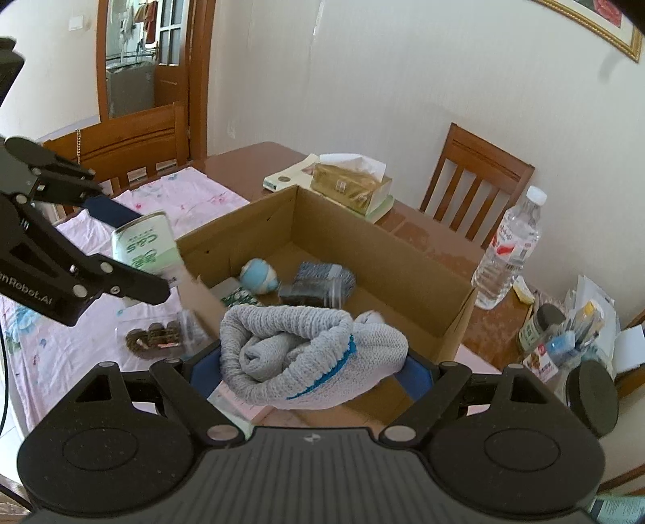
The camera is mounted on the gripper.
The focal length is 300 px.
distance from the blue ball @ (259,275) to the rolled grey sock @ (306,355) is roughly 278 millimeters
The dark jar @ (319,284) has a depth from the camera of 372 millimeters.
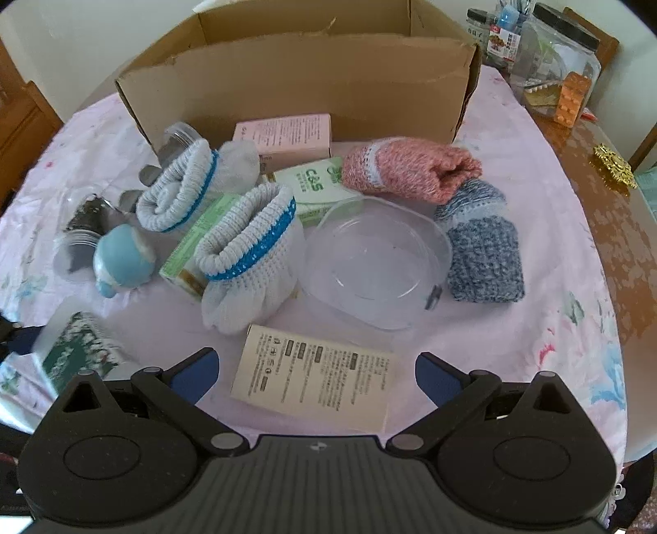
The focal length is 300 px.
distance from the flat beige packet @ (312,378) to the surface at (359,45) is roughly 209 millimeters
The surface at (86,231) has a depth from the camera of 180 millimeters.
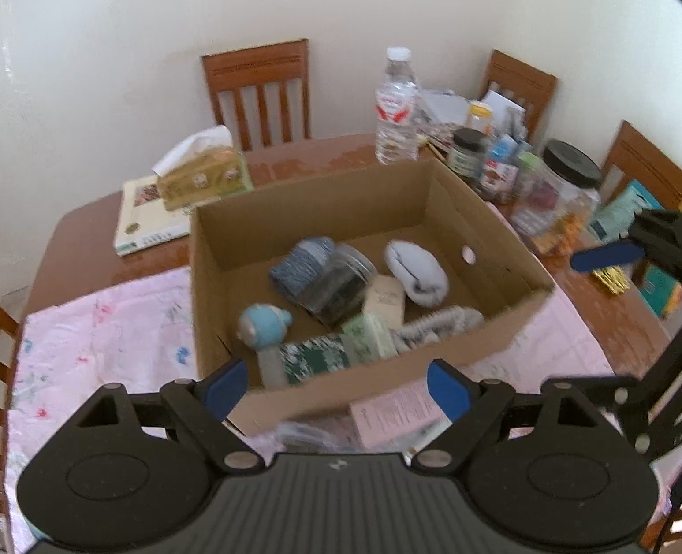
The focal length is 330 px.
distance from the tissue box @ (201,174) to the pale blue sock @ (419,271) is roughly 337 millimeters
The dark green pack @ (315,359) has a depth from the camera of 273 millimeters.
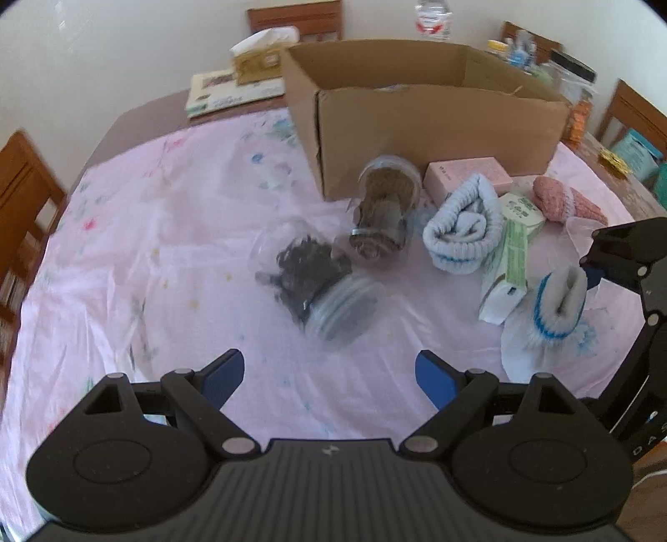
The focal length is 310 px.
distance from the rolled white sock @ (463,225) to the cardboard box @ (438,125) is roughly 102 millimeters
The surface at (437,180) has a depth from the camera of 255 millimeters.
